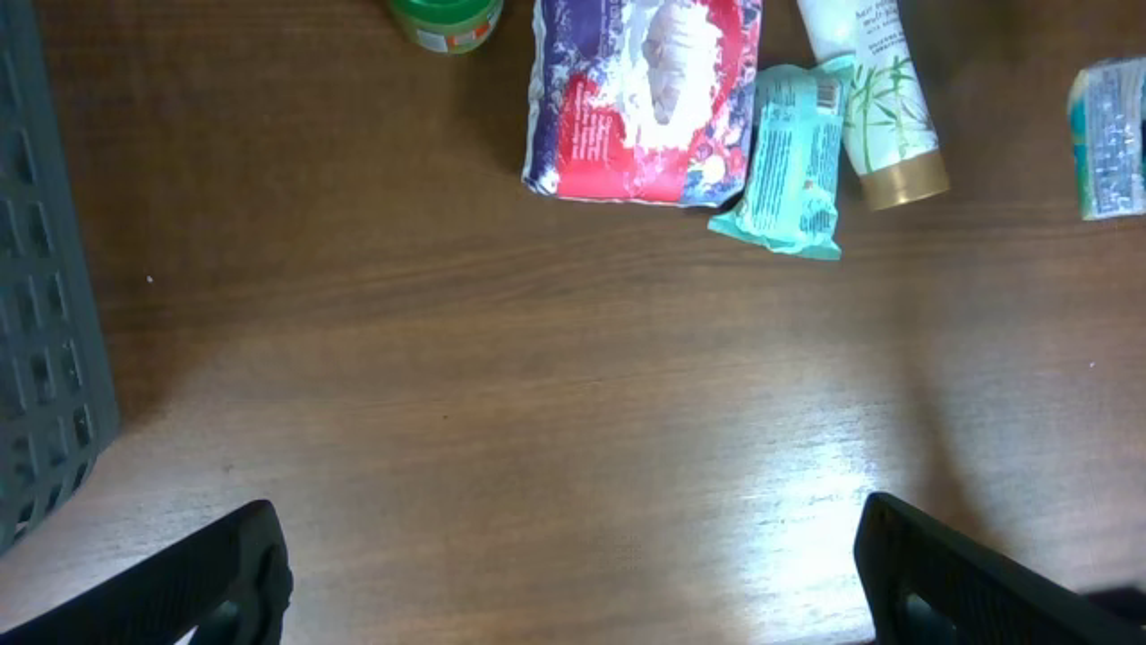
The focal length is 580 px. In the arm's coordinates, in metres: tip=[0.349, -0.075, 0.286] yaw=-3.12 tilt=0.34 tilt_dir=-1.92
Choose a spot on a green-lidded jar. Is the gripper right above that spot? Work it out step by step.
Green-lidded jar: pixel (448, 25)
Where the gripper would land: (517, 312)
Error right in the image ≈ -0.037 m
Error up in the image ≈ 0.155 m
Image right, in the arm's axes = (cos(yaw), sin(yaw)) = (cos(-3.12), sin(-3.12)) = (-1.000, -0.022)
Image up, in the arm's axes = (-sin(yaw), cos(yaw)) = (0.022, -1.000)
Move = error right * image right + error up * image up = -0.037 * (-1.000, -0.022) + 0.155 * (0.022, -1.000) = (0.040, -0.154) m
Goal = tip + move = (0.349, -0.075) + (0.040, -0.154) = (0.389, -0.229) m
Distance to move = sqrt(0.040^2 + (-0.154)^2) = 0.159 m
Lined up (within 0.02 m)? 0.159 >= 0.02, so no
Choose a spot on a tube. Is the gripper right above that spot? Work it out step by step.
Tube: pixel (897, 137)
Where the gripper would land: (517, 312)
Error right in the image ≈ 0.230 m
Error up in the image ≈ 0.113 m
Image right, in the arm's axes = (cos(yaw), sin(yaw)) = (cos(-3.12), sin(-3.12)) = (-1.000, -0.022)
Image up, in the arm's axes = (-sin(yaw), cos(yaw)) = (0.022, -1.000)
Move = error right * image right + error up * image up = 0.230 * (-1.000, -0.022) + 0.113 * (0.022, -1.000) = (-0.228, -0.118) m
Goal = tip + move = (0.349, -0.075) + (-0.228, -0.118) = (0.121, -0.193) m
Distance to move = sqrt((-0.228)^2 + (-0.118)^2) = 0.257 m
Lined up (within 0.02 m)? 0.257 >= 0.02, so no
